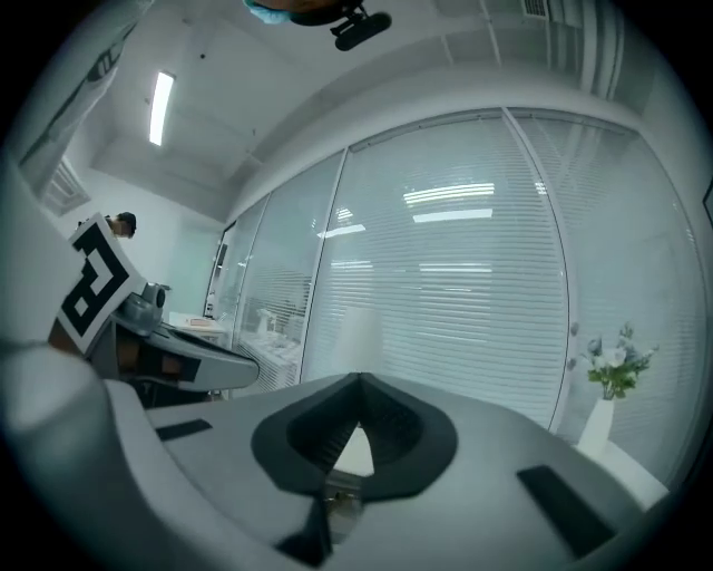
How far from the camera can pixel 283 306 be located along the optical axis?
1066 millimetres

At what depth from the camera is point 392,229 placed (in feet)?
2.448

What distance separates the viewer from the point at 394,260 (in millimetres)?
705

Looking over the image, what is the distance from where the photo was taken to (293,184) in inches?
56.54

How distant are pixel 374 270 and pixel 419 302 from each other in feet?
0.811

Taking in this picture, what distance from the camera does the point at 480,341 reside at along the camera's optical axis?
18.25 inches

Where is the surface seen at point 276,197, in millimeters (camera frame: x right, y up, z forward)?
(-875, 937, 1574)

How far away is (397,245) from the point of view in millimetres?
715

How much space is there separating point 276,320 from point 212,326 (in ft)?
3.304

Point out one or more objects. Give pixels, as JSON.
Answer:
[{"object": "strip light", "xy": [163, 105]}]

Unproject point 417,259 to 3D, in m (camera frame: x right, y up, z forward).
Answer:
(0.236, 0.106, 0.653)

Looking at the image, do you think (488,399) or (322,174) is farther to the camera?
(322,174)

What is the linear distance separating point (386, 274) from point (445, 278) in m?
0.242

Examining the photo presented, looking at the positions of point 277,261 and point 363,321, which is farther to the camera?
point 277,261

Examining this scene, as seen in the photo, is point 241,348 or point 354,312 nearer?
point 354,312

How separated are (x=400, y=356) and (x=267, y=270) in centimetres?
120.6

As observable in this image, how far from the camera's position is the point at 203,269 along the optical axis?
2.447 metres

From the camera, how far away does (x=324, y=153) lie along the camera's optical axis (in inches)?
49.09
